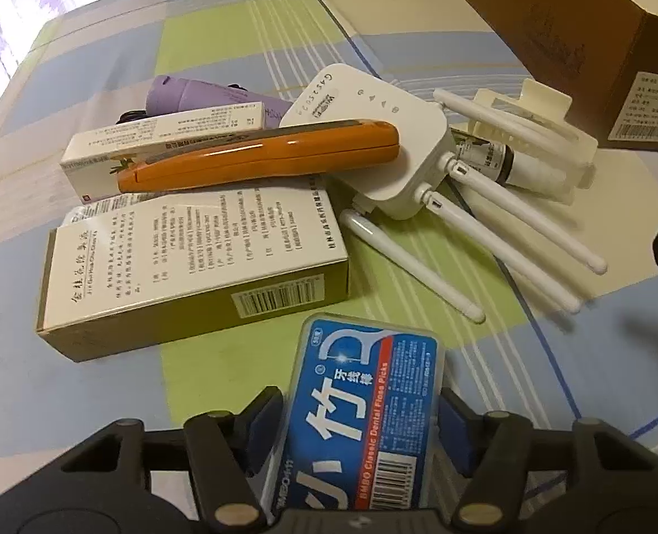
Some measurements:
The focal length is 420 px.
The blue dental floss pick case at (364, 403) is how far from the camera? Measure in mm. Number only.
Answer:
132
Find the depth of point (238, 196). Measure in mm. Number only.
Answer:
186
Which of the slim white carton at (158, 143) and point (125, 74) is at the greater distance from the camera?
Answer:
point (125, 74)
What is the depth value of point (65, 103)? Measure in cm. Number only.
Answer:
31.3
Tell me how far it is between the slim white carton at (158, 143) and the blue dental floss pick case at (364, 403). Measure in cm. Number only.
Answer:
17.5
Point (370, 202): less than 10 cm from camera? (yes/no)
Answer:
no
